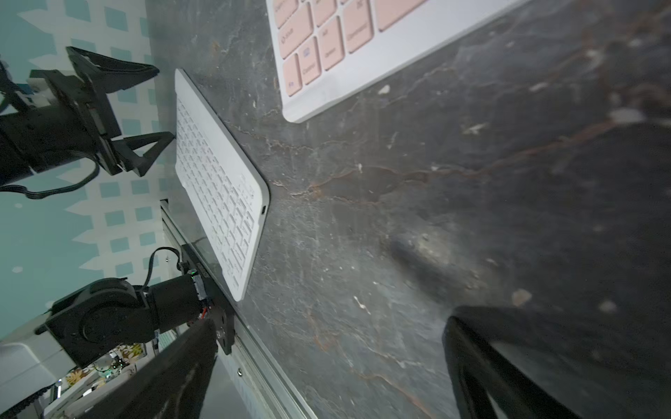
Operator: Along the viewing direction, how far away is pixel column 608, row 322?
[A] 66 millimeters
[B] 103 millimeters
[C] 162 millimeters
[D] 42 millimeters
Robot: [A]
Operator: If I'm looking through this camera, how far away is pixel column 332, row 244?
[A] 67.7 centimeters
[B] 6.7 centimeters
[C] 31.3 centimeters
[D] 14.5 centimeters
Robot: [D]
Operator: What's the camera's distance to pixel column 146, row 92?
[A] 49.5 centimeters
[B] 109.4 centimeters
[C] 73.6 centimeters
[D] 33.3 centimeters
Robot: [A]
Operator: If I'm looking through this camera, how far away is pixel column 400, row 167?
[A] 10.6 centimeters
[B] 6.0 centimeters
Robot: [A]
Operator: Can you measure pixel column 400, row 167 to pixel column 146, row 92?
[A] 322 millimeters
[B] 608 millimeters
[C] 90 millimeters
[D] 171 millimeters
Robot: [B]
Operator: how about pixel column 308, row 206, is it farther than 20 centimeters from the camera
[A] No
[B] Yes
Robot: [A]
